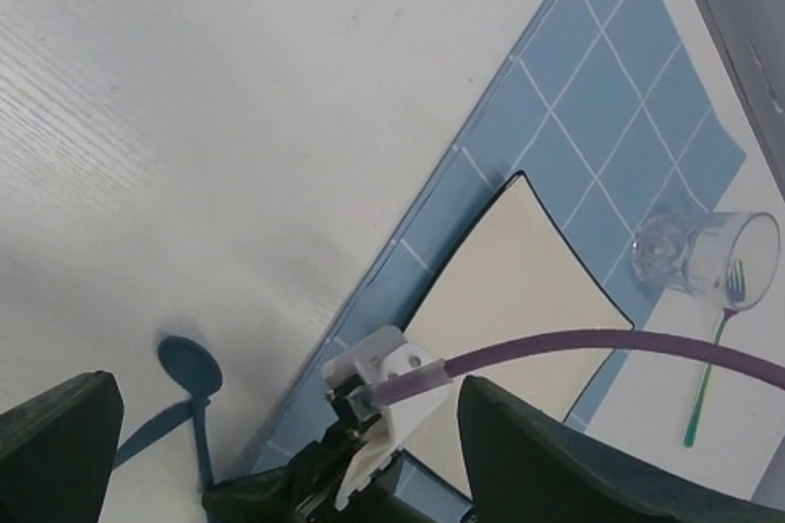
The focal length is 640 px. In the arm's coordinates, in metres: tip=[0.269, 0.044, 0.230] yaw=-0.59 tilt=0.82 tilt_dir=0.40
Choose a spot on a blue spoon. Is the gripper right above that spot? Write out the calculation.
Blue spoon: pixel (193, 368)
Going straight down, the gripper lands at: (90, 258)
Offset right in the image ≈ 0.056 m
Offset up in the image ≈ -0.071 m
Image right, in the arm's axes = (cos(yaw), sin(yaw)) = (cos(-0.59), sin(-0.59)) = (0.831, -0.556)
Image up, in the arm's axes = (-sin(yaw), cos(yaw)) = (0.556, 0.831)
Move = offset right × image right + offset up × image up = 0.056 × (0.831, -0.556) + (-0.071) × (0.556, 0.831) = (0.007, -0.090) m
Target = tip + move = (0.269, 0.044) + (0.007, -0.090) = (0.276, -0.046) m
Distance to move = √(0.007² + (-0.090)²) = 0.090 m
Lined up (within 0.02 m)? 0.090 ≥ 0.02, so no
